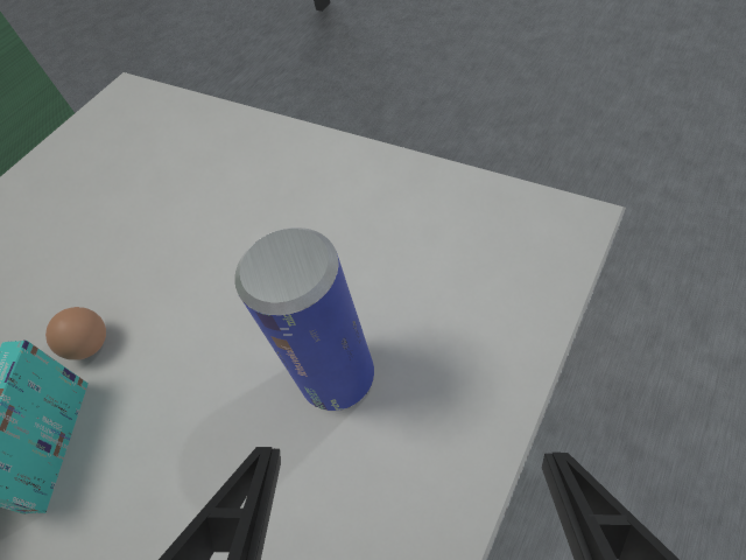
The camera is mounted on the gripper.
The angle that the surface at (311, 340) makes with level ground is 90 degrees.
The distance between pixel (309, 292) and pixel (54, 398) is 22.9 centimeters.
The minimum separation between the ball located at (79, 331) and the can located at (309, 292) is 15.5 centimeters.
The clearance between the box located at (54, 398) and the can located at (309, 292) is 16.3 centimeters.
